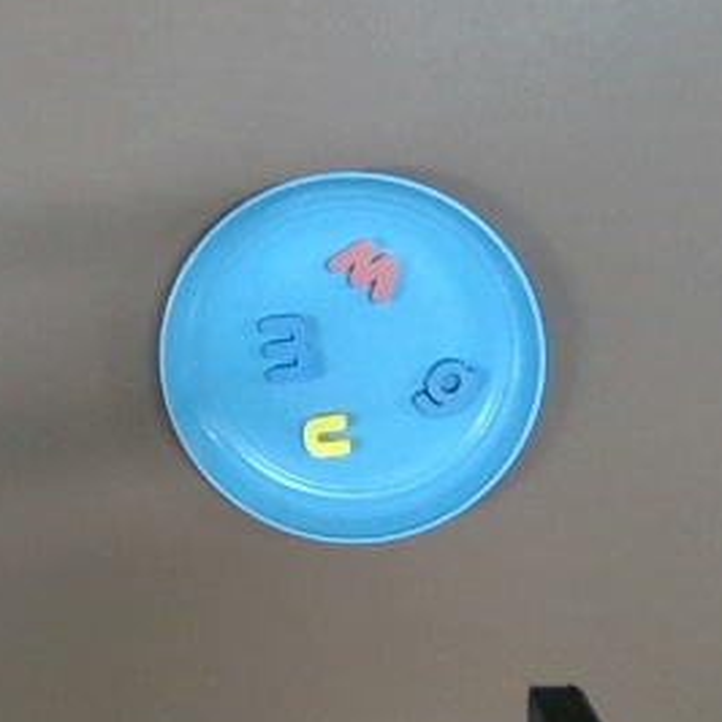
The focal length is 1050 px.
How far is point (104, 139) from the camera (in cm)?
54.4
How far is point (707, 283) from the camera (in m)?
0.537
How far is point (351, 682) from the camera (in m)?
0.609
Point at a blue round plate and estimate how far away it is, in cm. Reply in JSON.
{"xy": [354, 329], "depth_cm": 55.5}
